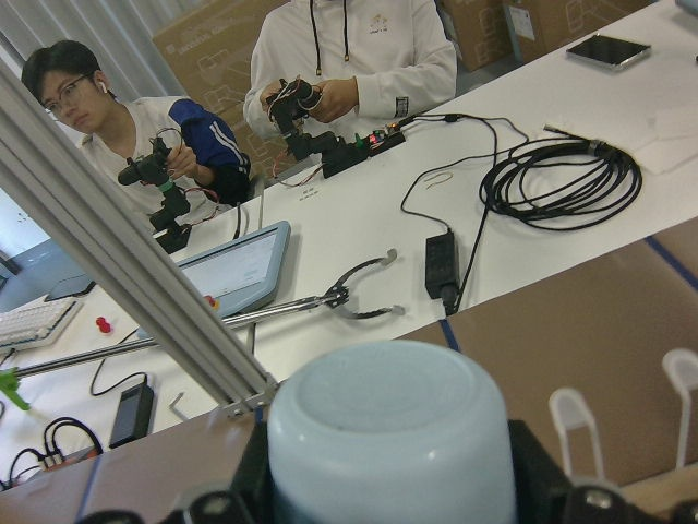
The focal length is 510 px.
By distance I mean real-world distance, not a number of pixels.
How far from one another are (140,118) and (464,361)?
1507 millimetres

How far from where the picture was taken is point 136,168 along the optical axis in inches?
44.35

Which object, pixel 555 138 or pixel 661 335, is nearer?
pixel 661 335

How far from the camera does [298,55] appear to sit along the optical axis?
1.377m

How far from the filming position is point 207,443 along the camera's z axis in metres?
0.602

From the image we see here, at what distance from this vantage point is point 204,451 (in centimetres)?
59.5

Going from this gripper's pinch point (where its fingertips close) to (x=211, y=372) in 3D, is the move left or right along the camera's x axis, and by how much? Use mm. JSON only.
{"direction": "left", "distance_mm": 166}

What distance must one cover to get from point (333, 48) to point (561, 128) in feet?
2.299

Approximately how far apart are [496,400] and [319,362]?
4.6 cm

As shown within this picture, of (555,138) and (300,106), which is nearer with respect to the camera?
(555,138)

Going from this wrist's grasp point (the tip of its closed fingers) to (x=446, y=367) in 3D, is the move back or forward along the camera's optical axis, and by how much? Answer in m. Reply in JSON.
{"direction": "back", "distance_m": 0.034}

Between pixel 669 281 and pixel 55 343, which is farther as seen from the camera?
pixel 55 343

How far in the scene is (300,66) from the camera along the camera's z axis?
1380mm

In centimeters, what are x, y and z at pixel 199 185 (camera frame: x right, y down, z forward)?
(-40.9, -20.7, 136.4)

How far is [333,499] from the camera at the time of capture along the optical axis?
10.4 cm

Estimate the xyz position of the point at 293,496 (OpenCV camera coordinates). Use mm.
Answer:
(-13, 51, 111)

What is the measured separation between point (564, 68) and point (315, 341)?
76.0cm

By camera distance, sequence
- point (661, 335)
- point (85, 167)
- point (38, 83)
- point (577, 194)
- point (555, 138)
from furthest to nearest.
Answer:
point (38, 83)
point (555, 138)
point (577, 194)
point (661, 335)
point (85, 167)

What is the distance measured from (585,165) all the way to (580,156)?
0.027 m

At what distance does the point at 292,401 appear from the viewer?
0.121m

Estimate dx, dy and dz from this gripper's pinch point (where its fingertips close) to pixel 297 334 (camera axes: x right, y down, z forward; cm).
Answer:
(-9.7, 5.6, 63.5)

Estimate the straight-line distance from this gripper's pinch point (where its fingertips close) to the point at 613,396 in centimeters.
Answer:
36.3

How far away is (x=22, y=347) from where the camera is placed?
1124 mm

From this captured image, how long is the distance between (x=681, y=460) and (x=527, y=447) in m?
0.343

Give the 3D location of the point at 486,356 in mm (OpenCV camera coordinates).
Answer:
(141, 98, 528)

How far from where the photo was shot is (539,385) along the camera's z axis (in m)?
0.480

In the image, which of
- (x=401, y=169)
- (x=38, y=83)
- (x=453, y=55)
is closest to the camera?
(x=401, y=169)
